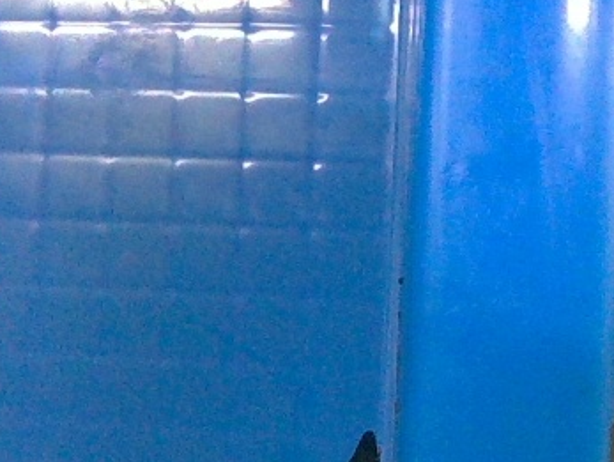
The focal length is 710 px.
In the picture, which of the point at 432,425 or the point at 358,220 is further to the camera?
the point at 358,220

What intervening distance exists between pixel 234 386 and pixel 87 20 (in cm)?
12.7

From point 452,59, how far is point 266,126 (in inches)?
6.64

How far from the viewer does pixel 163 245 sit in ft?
0.751

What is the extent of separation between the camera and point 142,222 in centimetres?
23.0

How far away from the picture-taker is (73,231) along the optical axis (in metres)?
0.232

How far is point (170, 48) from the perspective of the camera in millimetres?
234

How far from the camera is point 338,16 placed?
0.230 metres

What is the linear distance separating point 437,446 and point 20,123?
212 mm

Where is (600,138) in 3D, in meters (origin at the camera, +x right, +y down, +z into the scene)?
(0.026, -0.008, 0.062)

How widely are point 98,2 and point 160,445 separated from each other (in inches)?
5.64

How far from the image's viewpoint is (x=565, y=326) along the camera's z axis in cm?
5.9

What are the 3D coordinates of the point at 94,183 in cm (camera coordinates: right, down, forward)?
(-6.7, -1.5, 23.3)

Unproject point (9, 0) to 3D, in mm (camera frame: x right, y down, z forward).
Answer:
(-96, -74, 242)

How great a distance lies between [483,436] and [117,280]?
18.5 cm

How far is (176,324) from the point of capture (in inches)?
8.88

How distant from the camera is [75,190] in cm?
23.3

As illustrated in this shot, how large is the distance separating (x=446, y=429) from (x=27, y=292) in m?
0.200

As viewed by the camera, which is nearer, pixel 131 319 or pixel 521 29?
pixel 521 29

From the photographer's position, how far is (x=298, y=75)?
229 mm

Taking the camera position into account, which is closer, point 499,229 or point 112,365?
point 499,229
